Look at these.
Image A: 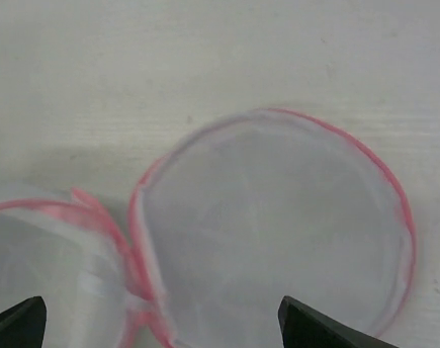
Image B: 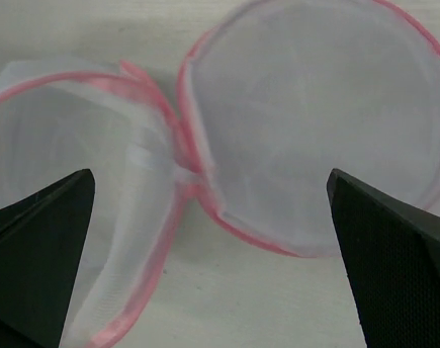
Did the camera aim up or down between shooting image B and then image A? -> up
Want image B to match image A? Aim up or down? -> up
